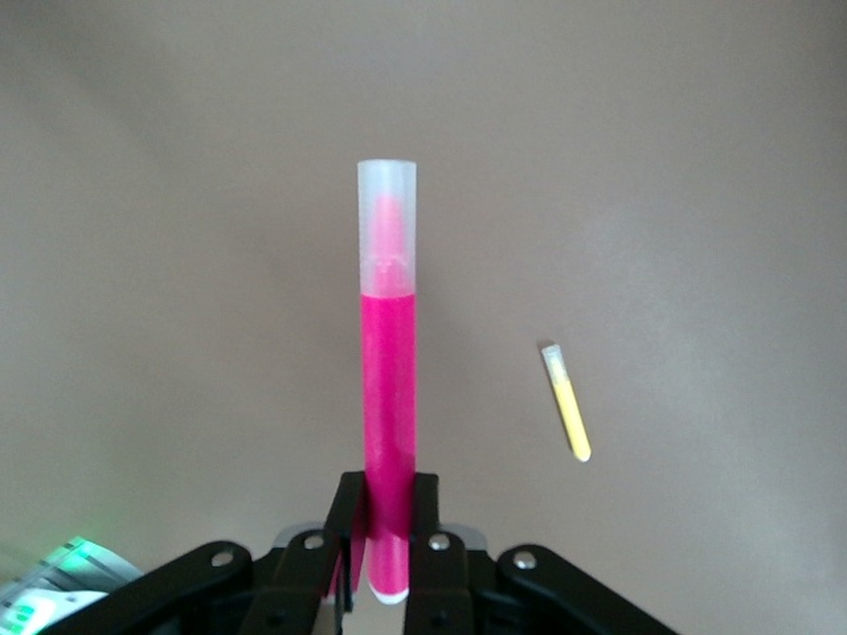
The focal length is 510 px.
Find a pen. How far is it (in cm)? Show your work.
Location: (387, 385)
Edges: (387, 160), (387, 603)
Span in pixels = 603 − 160 = 443 px
Real span ≈ 12.5 cm
Distance = focal length × real span ÷ span in pixels = 510 × 12.5 ÷ 443 = 14.4 cm
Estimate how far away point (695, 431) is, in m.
0.51
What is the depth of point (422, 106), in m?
0.37
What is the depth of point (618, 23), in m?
0.35
